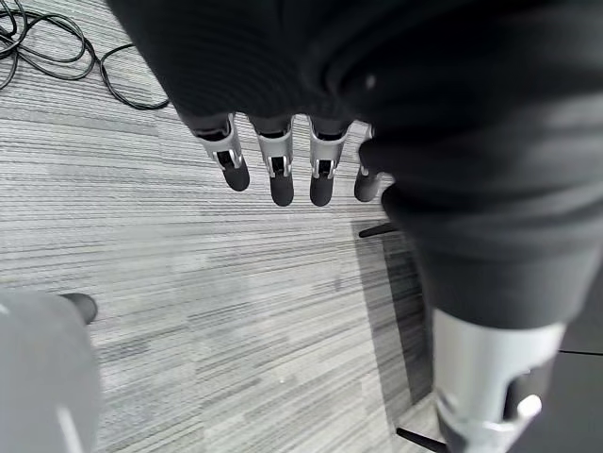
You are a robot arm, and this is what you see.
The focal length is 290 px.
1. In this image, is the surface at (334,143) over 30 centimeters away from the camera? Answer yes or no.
no
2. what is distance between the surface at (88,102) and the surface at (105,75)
roughly 6.6 centimeters
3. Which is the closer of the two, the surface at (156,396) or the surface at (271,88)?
the surface at (271,88)
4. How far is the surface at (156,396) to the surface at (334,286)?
roughly 48.1 centimeters
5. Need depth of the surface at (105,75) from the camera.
roughly 53.4 centimeters
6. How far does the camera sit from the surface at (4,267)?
roughly 42.2 centimeters
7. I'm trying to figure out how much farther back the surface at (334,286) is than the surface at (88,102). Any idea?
roughly 31.0 centimeters
